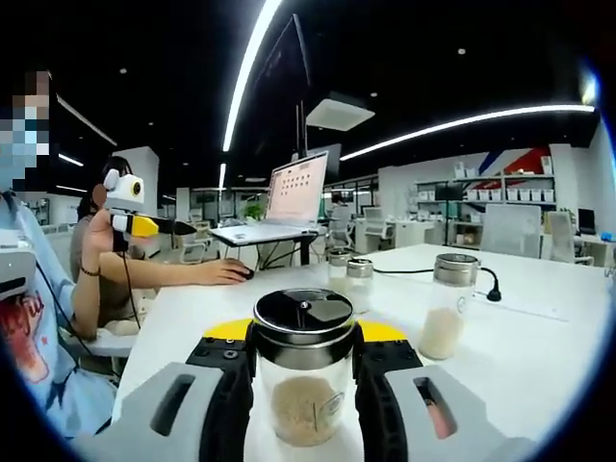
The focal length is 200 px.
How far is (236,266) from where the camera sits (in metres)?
0.500

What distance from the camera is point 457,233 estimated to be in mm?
3947

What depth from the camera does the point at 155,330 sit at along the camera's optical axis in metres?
0.226

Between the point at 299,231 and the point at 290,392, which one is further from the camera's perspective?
the point at 299,231

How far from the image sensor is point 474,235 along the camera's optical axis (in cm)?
355.4

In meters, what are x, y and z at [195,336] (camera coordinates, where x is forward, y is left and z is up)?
(0.237, 0.162, -0.156)

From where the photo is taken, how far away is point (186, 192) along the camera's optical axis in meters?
4.739

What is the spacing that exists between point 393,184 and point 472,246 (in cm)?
279.4

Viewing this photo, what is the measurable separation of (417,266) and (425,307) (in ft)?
1.050

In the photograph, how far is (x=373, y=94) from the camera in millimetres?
2445

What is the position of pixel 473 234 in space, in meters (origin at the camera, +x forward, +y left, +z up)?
(3.573, -3.910, -0.097)

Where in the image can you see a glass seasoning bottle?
(302, 384)

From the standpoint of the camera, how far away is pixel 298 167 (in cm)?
71.6

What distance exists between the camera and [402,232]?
126.60 inches

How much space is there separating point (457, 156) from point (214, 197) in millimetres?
6457

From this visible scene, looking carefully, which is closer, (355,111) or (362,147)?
(355,111)

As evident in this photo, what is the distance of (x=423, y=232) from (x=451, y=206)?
3.513ft
